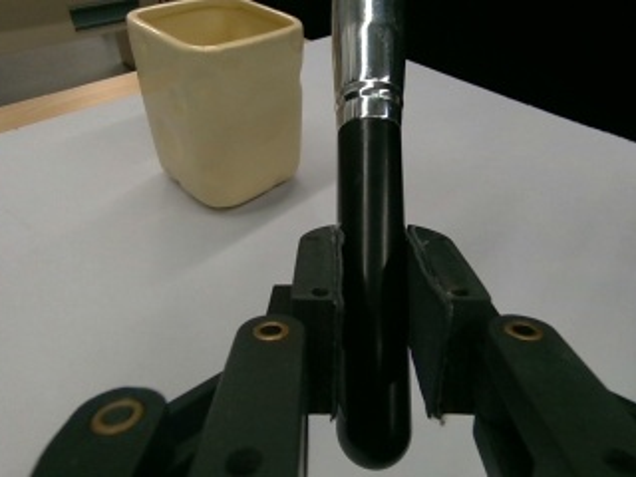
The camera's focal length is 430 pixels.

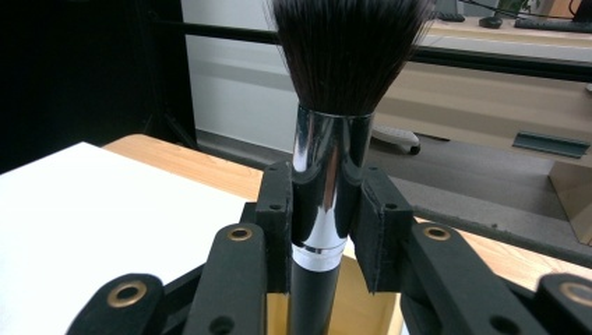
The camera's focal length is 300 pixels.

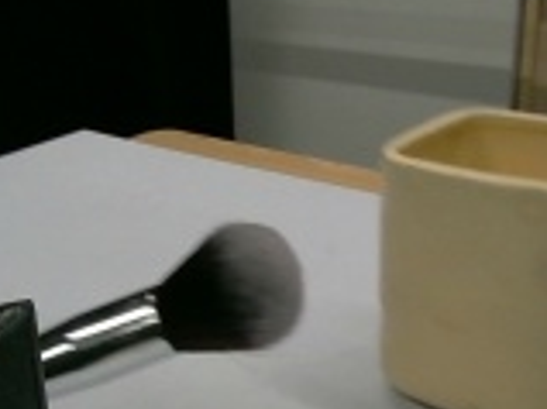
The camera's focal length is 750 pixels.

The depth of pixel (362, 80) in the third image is 1.761 m.
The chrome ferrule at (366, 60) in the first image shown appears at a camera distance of 0.094 m.
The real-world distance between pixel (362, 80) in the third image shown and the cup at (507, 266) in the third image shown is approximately 1.542 m.
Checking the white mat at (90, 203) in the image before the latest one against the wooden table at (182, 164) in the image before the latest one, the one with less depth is the white mat.
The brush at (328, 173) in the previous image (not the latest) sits 0.080 m from the camera.
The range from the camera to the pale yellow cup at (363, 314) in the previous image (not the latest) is 0.185 m.
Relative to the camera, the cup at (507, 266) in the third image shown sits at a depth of 0.255 m.
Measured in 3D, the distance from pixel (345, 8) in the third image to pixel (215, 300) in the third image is 1.618 m.
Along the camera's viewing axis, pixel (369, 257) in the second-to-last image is 0.082 m out.
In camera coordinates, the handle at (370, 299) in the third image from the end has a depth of 0.086 m.
